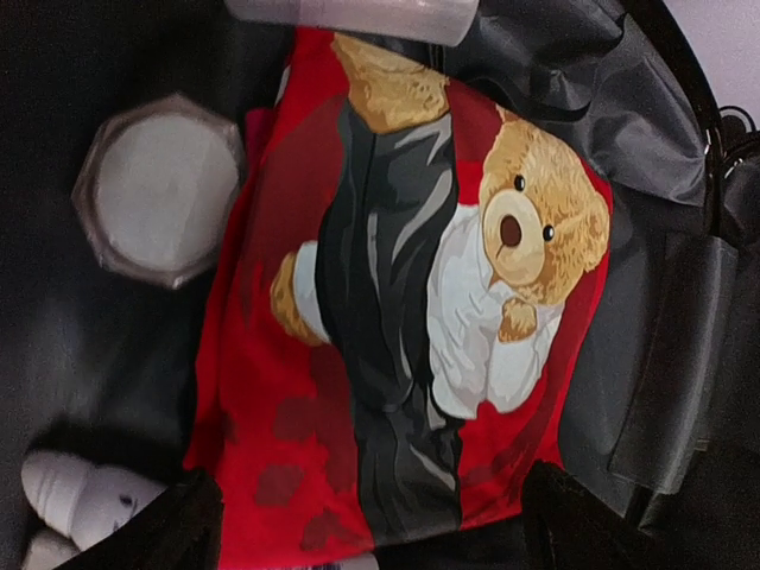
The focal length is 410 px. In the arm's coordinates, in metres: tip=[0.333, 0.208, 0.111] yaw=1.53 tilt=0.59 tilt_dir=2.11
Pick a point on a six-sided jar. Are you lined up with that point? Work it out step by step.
Six-sided jar: pixel (159, 190)
Going straight down, the gripper lands at: (309, 421)
Error right in the picture ≈ -0.042 m
Error up in the picture ≈ 0.079 m
Picture right, in the arm's axes = (cos(yaw), sin(yaw)) = (cos(1.53), sin(1.53)) = (0.041, 0.999)
Picture up, in the arm's axes = (-sin(yaw), cos(yaw)) = (-0.999, 0.041)
Move = error right * picture right + error up * picture up = -0.042 * (0.041, 0.999) + 0.079 * (-0.999, 0.041) = (-0.081, -0.039) m
Target = tip + move = (0.333, 0.208) + (-0.081, -0.039) = (0.252, 0.169) m
Distance to move = sqrt((-0.081)^2 + (-0.039)^2) = 0.090 m
Lined up (within 0.02 m)? 0.090 >= 0.02, so no
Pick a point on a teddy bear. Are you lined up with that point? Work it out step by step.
Teddy bear: pixel (393, 297)
Going straight down, the gripper lands at: (309, 421)
Error right in the picture ≈ 0.043 m
Error up in the picture ≈ 0.037 m
Picture right, in the arm's axes = (cos(yaw), sin(yaw)) = (cos(1.53), sin(1.53)) = (0.041, 0.999)
Picture up, in the arm's axes = (-sin(yaw), cos(yaw)) = (-0.999, 0.041)
Move = error right * picture right + error up * picture up = 0.043 * (0.041, 0.999) + 0.037 * (-0.999, 0.041) = (-0.035, 0.044) m
Target = tip + move = (0.333, 0.208) + (-0.035, 0.044) = (0.298, 0.252) m
Distance to move = sqrt((-0.035)^2 + 0.044^2) = 0.056 m
Lined up (within 0.02 m)? 0.056 >= 0.02, so no
